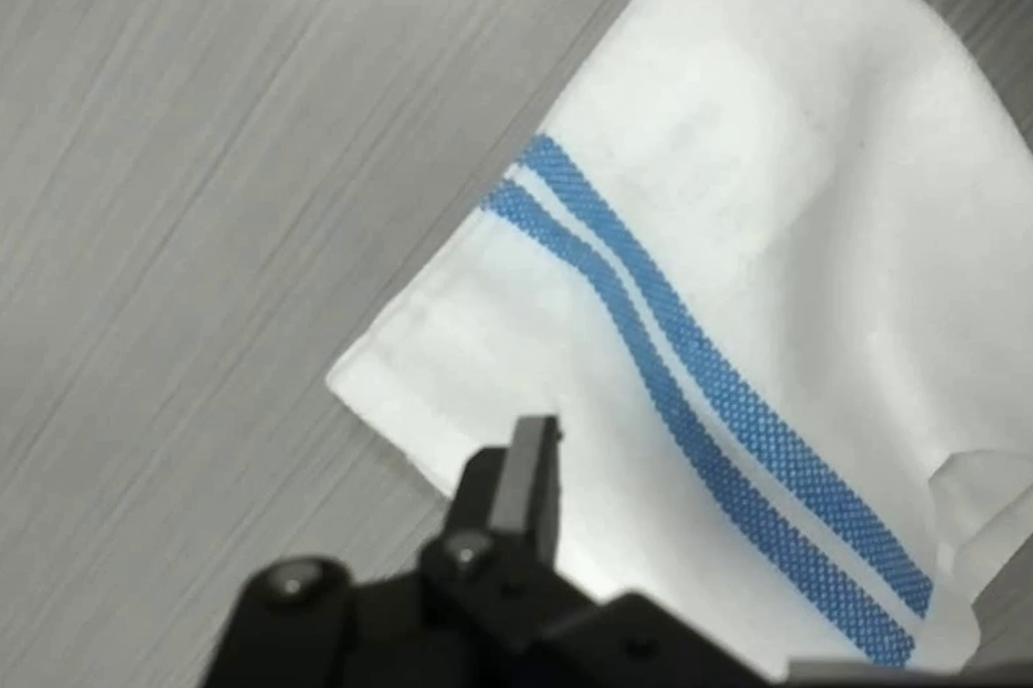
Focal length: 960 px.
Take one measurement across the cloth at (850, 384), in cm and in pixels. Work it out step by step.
Real span ≈ 15.5 cm
Edge pixels: (541, 132), (1030, 531)
Span in pixels = √((1030 − 541)² + (531 − 132)²) = 631 px
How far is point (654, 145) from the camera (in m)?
0.195
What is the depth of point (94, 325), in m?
0.262
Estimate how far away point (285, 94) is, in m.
0.236
